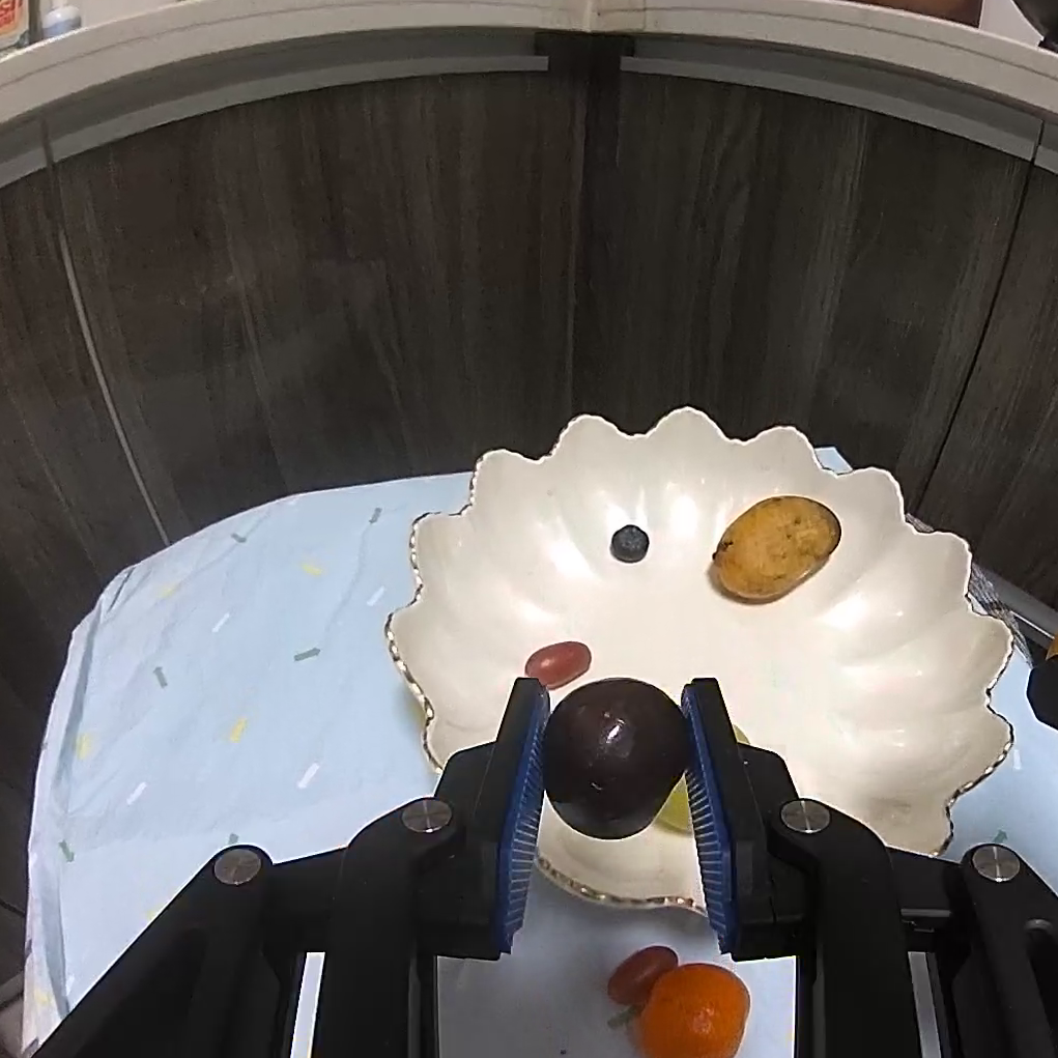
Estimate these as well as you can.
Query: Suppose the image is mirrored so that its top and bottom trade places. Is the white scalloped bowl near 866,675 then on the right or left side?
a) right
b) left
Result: a
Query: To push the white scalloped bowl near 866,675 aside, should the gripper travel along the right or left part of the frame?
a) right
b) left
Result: a
